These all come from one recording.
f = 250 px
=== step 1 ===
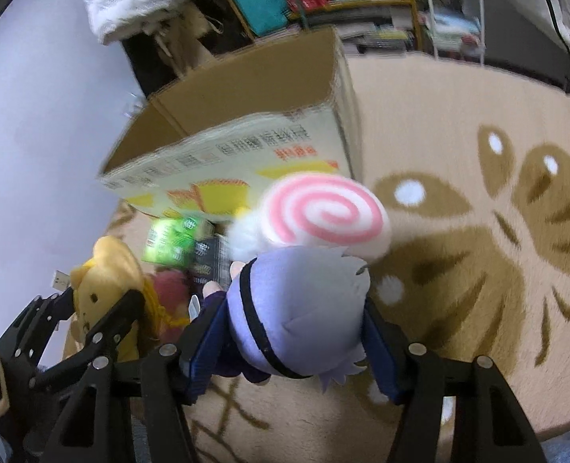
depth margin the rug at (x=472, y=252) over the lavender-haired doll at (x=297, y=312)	0.060 meters.
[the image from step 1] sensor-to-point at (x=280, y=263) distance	0.103 meters.
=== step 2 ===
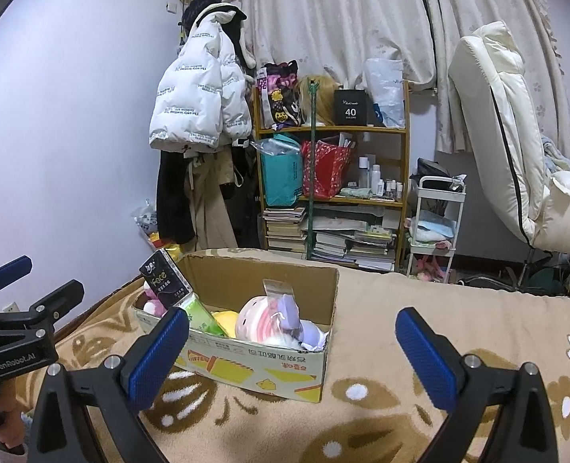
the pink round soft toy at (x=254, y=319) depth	0.264 meters.
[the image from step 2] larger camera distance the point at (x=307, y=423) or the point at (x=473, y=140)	The point at (x=473, y=140).
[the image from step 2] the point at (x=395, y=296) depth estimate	0.427 meters.
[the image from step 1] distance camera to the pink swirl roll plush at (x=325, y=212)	0.124 meters.
